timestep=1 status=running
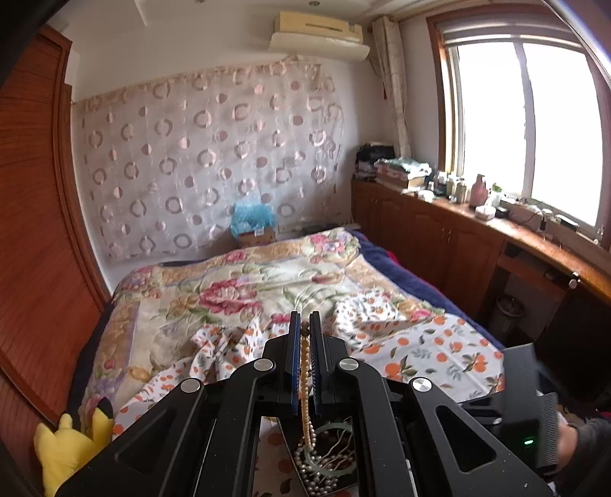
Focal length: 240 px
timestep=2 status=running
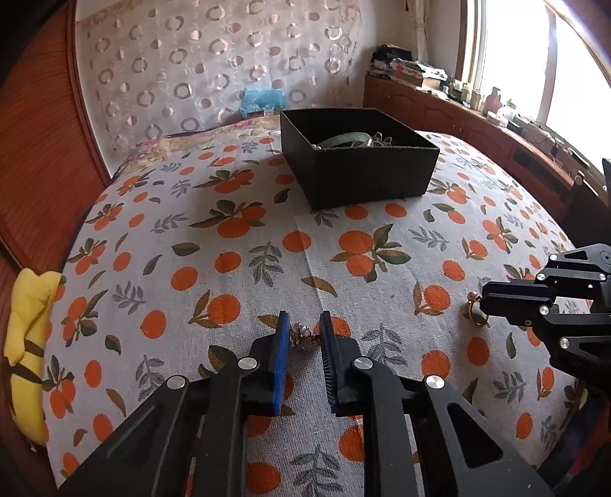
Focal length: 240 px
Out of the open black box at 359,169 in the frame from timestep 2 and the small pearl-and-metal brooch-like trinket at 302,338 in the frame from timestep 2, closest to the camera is the small pearl-and-metal brooch-like trinket.
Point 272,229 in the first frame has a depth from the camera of 6 ft.
